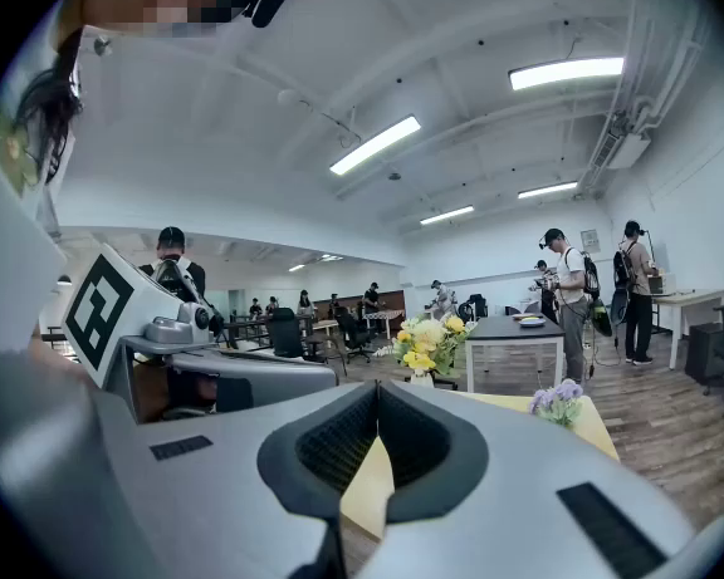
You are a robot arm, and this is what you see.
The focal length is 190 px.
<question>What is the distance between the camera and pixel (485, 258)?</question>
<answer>About 191.7 in from the camera.</answer>
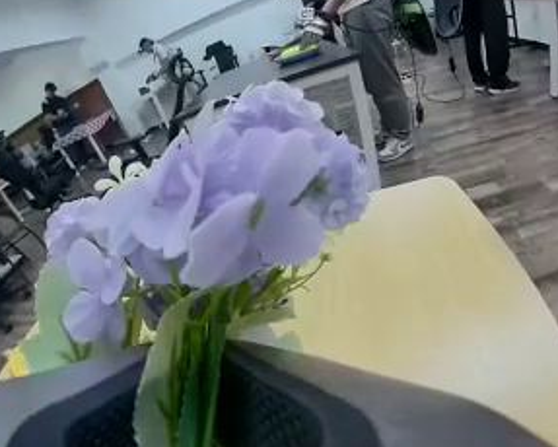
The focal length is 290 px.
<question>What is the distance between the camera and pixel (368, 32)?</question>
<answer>About 58.9 in from the camera.</answer>
